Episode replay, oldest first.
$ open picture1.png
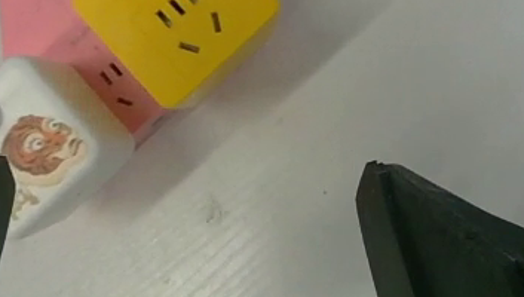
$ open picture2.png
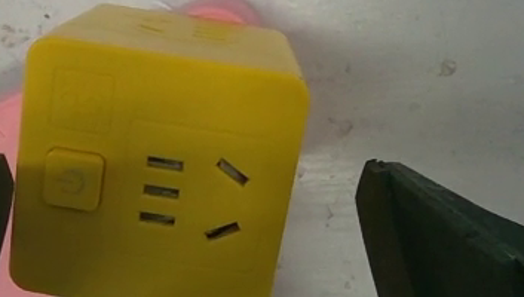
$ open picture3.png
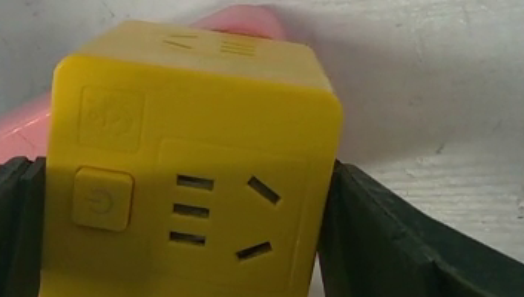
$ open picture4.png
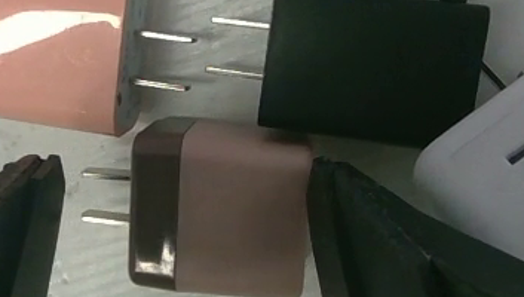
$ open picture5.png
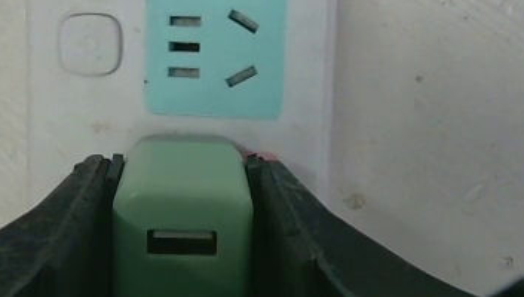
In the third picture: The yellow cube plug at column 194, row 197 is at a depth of thirteen centimetres.
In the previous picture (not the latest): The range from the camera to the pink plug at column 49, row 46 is fifteen centimetres.
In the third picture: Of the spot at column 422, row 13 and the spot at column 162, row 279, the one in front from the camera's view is the spot at column 162, row 279.
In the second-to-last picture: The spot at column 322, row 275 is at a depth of fourteen centimetres.
